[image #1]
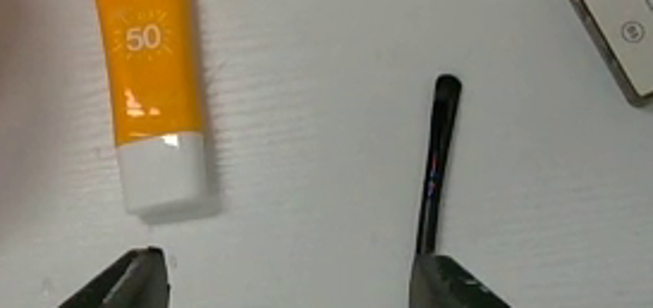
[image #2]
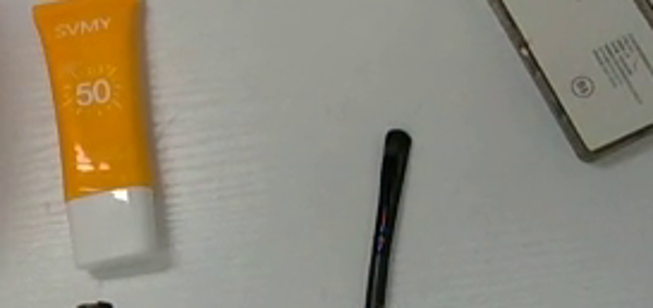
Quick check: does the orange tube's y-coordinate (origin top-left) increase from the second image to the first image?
No
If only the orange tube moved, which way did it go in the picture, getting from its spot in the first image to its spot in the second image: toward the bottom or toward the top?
Toward the bottom
